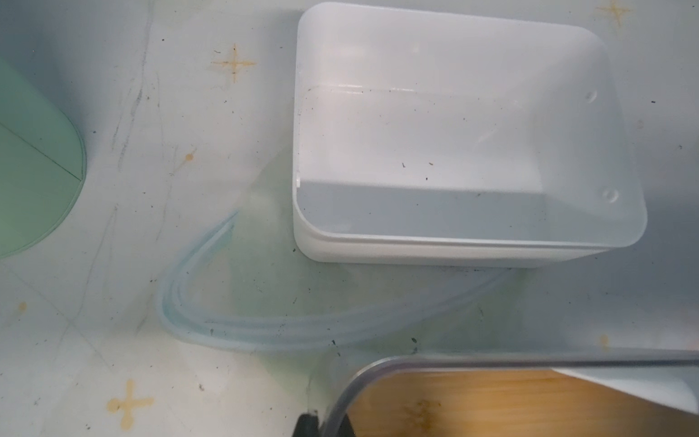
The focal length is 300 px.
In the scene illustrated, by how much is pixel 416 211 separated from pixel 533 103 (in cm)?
12.4

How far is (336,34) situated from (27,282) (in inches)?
9.36

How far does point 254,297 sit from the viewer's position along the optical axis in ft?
0.593

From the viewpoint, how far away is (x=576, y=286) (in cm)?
22.0

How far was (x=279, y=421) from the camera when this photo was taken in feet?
0.537

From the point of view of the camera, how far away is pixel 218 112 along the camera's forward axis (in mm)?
213

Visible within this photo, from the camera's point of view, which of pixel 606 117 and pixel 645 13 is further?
pixel 645 13

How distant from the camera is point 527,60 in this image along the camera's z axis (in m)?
0.222

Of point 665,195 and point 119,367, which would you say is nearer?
point 119,367

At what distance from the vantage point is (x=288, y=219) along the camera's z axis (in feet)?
0.653

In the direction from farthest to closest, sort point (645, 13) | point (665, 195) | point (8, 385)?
point (645, 13) → point (665, 195) → point (8, 385)

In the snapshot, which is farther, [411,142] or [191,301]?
[411,142]

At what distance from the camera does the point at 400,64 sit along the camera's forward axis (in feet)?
0.754

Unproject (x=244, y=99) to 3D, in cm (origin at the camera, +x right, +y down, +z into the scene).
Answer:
(-7.7, -7.9, 22.0)

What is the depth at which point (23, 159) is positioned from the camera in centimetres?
14.1

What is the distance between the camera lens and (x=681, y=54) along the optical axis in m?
0.308

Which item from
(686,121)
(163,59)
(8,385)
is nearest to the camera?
(8,385)

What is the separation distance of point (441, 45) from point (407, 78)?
0.031 m

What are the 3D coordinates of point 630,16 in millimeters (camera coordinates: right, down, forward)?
(249, -167, 313)

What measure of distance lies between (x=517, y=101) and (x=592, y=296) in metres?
0.143

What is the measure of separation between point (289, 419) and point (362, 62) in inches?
8.89

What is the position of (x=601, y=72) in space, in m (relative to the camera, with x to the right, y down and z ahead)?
(0.146, -0.079, 0.200)

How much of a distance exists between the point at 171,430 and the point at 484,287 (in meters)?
0.207
